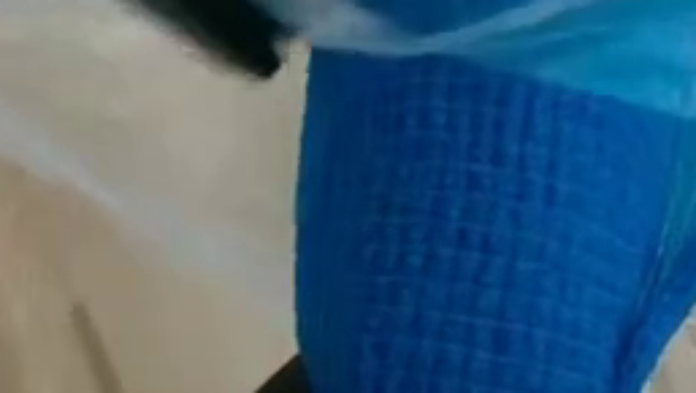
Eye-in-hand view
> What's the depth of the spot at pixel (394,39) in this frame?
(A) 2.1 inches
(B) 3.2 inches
(B) 3.2 inches
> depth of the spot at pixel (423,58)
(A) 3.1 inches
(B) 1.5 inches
(A) 3.1 inches
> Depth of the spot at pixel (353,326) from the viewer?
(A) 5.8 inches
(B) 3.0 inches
(B) 3.0 inches
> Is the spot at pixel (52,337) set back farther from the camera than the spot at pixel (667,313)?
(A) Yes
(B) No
(A) Yes
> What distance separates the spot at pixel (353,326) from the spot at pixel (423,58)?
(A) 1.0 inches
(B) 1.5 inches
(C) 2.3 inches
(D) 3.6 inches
(A) 1.0 inches
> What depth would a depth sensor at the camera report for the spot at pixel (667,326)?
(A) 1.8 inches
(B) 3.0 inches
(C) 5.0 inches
(B) 3.0 inches
